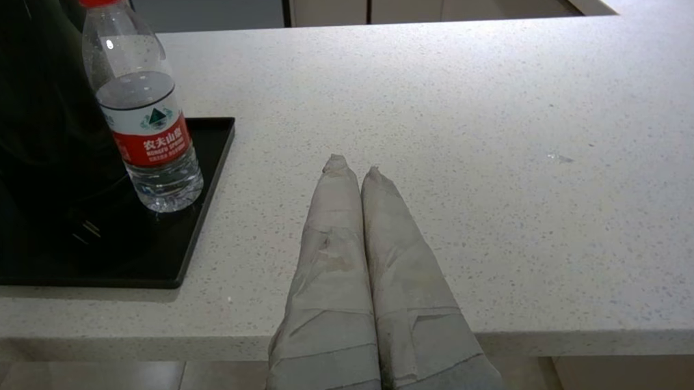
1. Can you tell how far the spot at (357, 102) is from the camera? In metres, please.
0.558
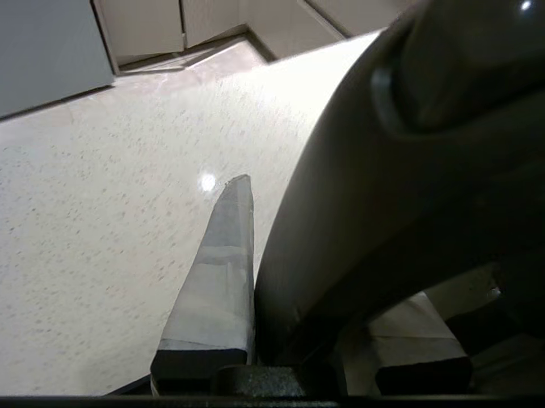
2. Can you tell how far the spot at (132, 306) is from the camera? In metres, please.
0.317
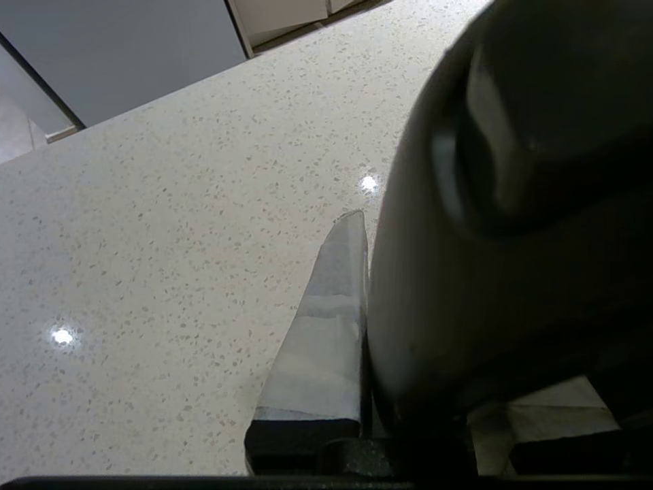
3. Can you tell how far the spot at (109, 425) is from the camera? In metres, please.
0.269
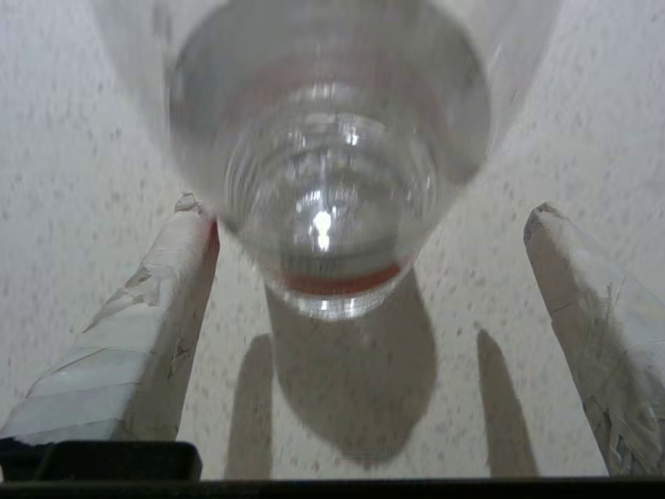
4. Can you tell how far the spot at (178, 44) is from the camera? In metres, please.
0.196
